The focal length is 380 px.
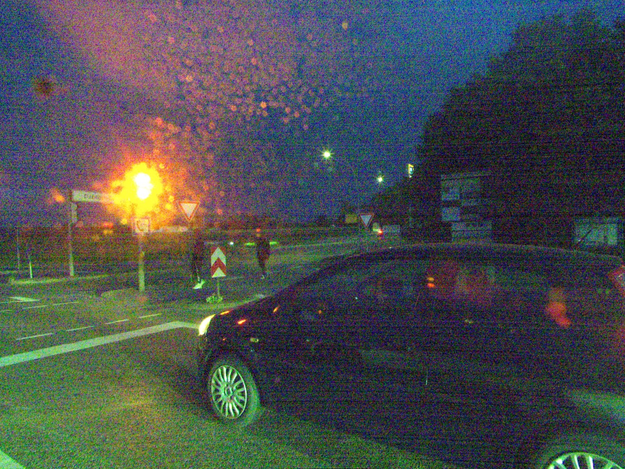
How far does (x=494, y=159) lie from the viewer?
24.0 m

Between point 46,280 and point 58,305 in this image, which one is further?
point 46,280

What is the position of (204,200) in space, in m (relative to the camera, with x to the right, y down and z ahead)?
(-3.90, -1.19, 14.25)

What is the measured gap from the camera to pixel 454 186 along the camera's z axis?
24699mm

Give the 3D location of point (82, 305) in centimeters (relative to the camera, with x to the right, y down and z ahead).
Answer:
(-569, 171, 985)

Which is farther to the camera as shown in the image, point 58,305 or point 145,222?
point 145,222

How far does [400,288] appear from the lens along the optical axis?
2.77 metres

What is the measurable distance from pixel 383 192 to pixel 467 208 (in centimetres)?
2925

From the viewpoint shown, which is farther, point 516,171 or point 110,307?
point 516,171

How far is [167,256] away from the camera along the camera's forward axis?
3506cm

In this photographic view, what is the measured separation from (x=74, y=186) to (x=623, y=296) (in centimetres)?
2019

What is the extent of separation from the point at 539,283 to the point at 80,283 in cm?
1666

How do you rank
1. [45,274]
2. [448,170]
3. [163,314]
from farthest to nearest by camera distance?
1. [448,170]
2. [45,274]
3. [163,314]

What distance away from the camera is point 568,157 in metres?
18.0

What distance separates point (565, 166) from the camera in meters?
18.3

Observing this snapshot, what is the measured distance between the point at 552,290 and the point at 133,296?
11341mm

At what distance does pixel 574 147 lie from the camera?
18704 millimetres

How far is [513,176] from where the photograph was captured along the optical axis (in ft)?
64.8

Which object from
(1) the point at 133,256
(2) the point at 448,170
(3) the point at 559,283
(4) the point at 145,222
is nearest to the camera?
(3) the point at 559,283

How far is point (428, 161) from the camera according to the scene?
26.0 m

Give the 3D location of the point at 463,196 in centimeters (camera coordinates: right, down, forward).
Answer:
(1191, -292, 2967)

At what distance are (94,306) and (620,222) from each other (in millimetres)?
21841

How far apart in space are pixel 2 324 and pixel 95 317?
148 centimetres
